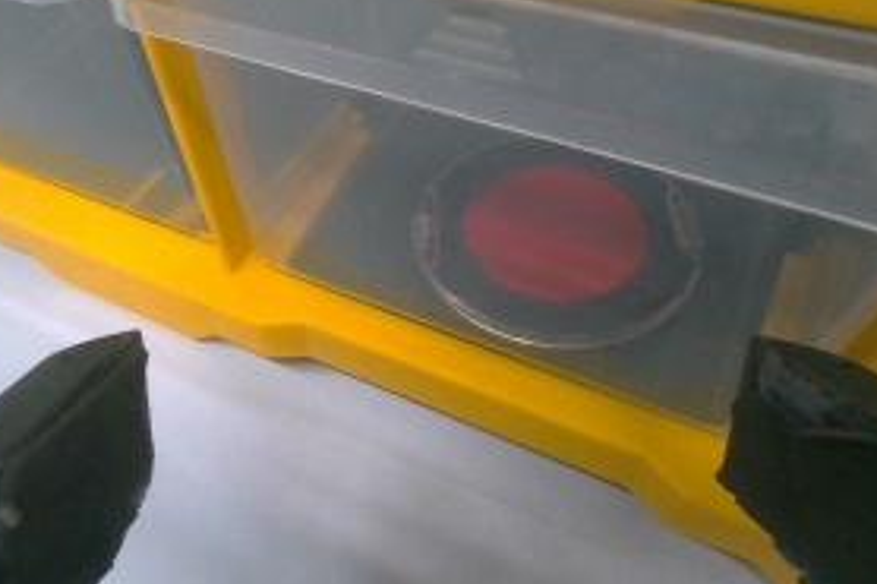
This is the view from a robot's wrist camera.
Let's figure out how wide the round red-centred disc near (x=553, y=235) is.
(1) 3.1 cm
(2) 12.9 cm
(3) 6.3 cm
-> (1) 3.1 cm
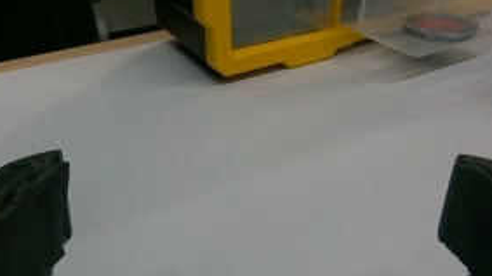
Let's figure out how wide the disc near (x=438, y=26) is. Give it in cm.
-> 2.2 cm
